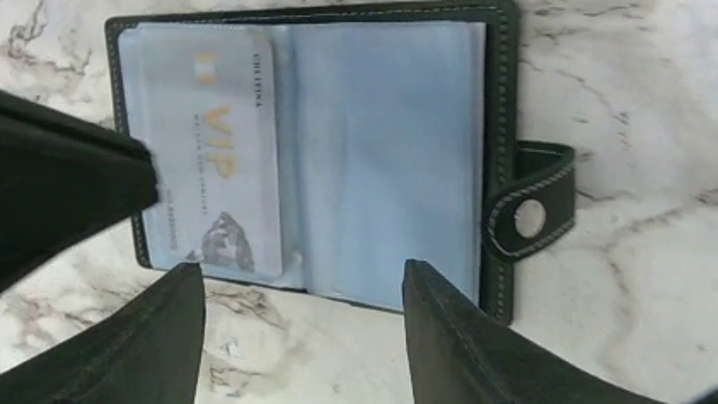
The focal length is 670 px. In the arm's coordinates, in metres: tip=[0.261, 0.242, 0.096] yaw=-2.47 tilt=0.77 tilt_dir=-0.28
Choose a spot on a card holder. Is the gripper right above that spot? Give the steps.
Card holder: at (360, 123)
Going straight down, the gripper lands at: (417, 199)
Gap right in the picture ≈ -0.020 m
Gap up in the picture ≈ 0.021 m
Picture right, in the arm's axes = (cos(yaw), sin(yaw)) = (cos(-2.47), sin(-2.47)) = (-0.783, -0.622)
Picture up, in the arm's axes = (-sin(yaw), cos(yaw)) = (0.622, -0.783)
Move = gap right × picture right + gap up × picture up = -0.020 × (-0.783, -0.622) + 0.021 × (0.622, -0.783) = (0.029, -0.004) m
Target = tip + move = (0.261, 0.242) + (0.029, -0.004) = (0.290, 0.238) m
Length of the move = √(0.029² + (-0.004)²) = 0.029 m
Lined up (within 0.02 m)? 0.029 ≥ 0.02, so no
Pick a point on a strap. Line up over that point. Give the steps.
Strap: at (531, 213)
Going straight down, the gripper lands at: (417, 199)
Gap right in the picture ≈ 0.039 m
Gap up in the picture ≈ 0.006 m (measured parallel to the ground, though from here the point appears below the landing spot)
Picture right, in the arm's axes = (cos(yaw), sin(yaw)) = (cos(-2.47), sin(-2.47)) = (-0.783, -0.622)
Picture up, in the arm's axes = (-sin(yaw), cos(yaw)) = (0.622, -0.783)
Move = gap right × picture right + gap up × picture up = 0.039 × (-0.783, -0.622) + 0.006 × (0.622, -0.783) = (-0.027, -0.029) m
Target = tip + move = (0.261, 0.242) + (-0.027, -0.029) = (0.234, 0.213) m
Length of the move = √((-0.027)² + (-0.029)²) = 0.040 m
Lined up already (within 0.02 m)? 0.040 ≥ 0.02, so no
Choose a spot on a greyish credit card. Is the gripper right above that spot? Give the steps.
Greyish credit card: at (205, 89)
Going straight down, the gripper lands at: (417, 199)
Gap right in the picture ≈ -0.082 m
Gap up in the picture ≈ 0.029 m
Picture right, in the arm's axes = (cos(yaw), sin(yaw)) = (cos(-2.47), sin(-2.47)) = (-0.783, -0.622)
Picture up, in the arm's axes = (-sin(yaw), cos(yaw)) = (0.622, -0.783)
Move = gap right × picture right + gap up × picture up = -0.082 × (-0.783, -0.622) + 0.029 × (0.622, -0.783) = (0.082, 0.028) m
Target = tip + move = (0.261, 0.242) + (0.082, 0.028) = (0.343, 0.270) m
Length of the move = √(0.082² + 0.028²) = 0.087 m
Lined up (within 0.02 m)? 0.087 ≥ 0.02, so no
